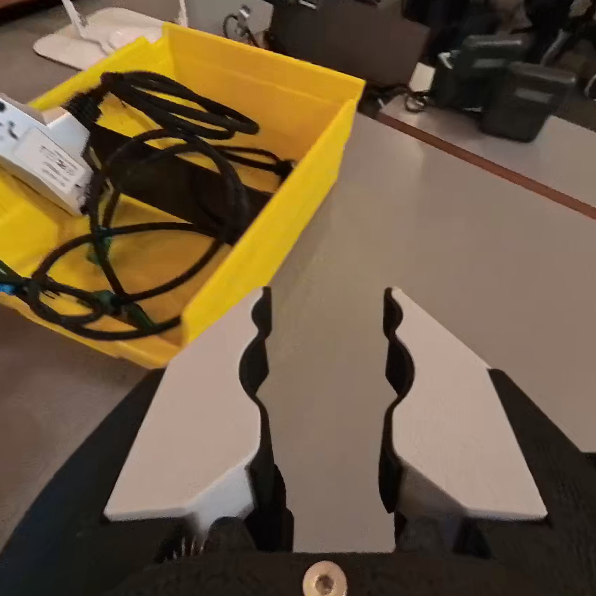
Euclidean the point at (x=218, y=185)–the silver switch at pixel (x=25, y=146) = 13 cm
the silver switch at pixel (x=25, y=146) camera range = 30 cm
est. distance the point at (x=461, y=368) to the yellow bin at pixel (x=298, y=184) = 22 cm
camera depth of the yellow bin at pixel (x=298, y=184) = 29 cm
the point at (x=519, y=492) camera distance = 6 cm
